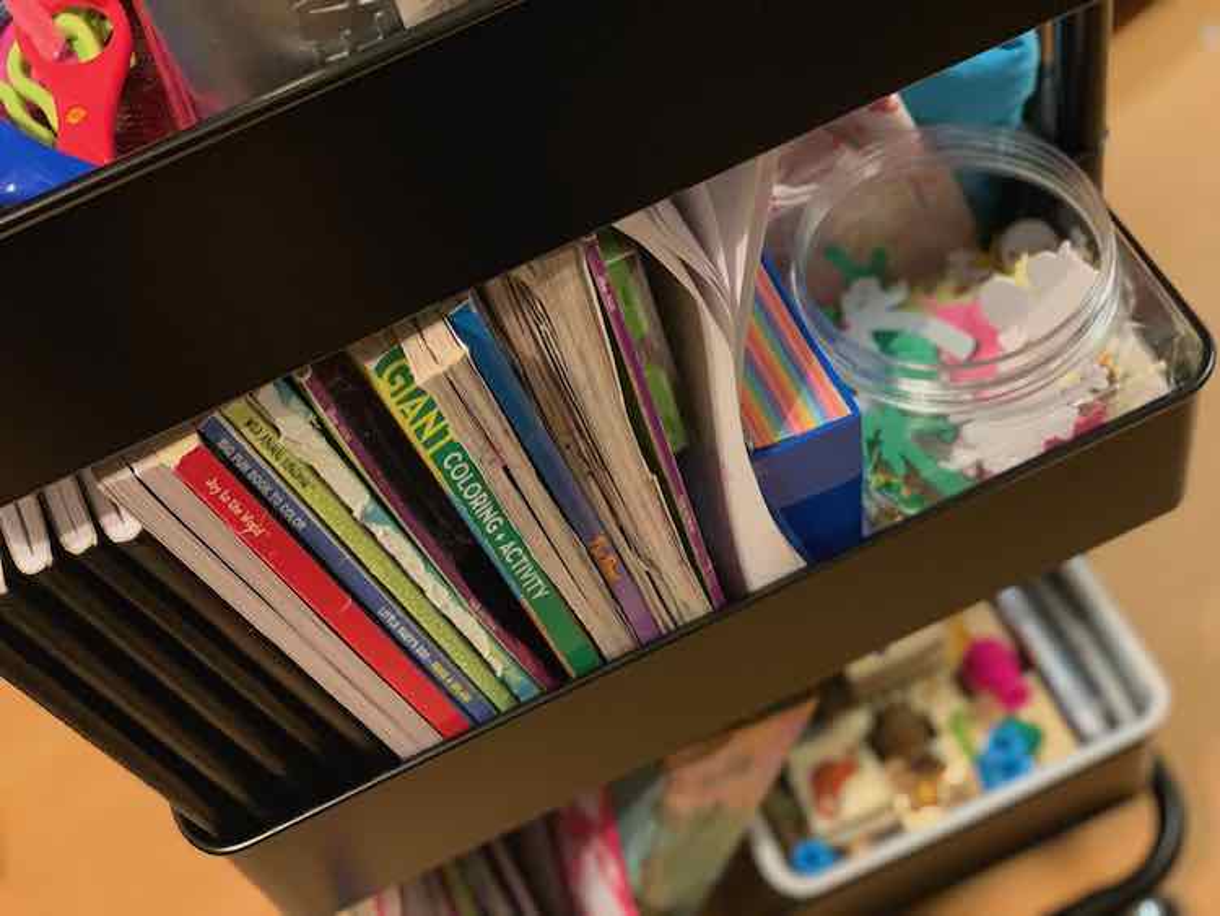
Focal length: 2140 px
Prompt: Is the rainbow striped box further away from the camera than the plastic jar lid?
Response: no

Prompt: Is the clear plastic jar further away from the camera than the book spine located at x=653, y=425?
Response: yes

Prompt: Can you tell how far the surface at x=1194, y=344 is from the camera, in inches? Number only.
Response: 31.6

Prompt: I need the actual distance from the clear plastic jar located at x=960, y=303 to the book spine located at x=653, y=425, not the on-screen one. (in inches) Number only.
Response: 7.7

Prompt: Say how far the surface at x=524, y=663 is from the plastic jar lid located at x=880, y=230. (in inches) Number only.
Response: 9.4

Prompt: Looking at this photo, what's the depth of the surface at x=967, y=454, in inches? Number only.
Response: 32.2

Prompt: How much distance separates the camera from the surface at x=1022, y=337, in inches? Number only.
Response: 32.6

Prompt: distance camera the surface at x=524, y=663
(in inches) Number only.
Response: 30.4

